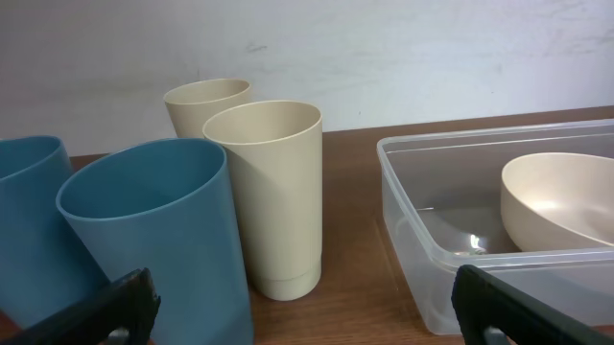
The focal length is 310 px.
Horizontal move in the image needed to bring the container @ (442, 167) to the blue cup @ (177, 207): left.
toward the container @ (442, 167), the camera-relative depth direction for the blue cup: farther
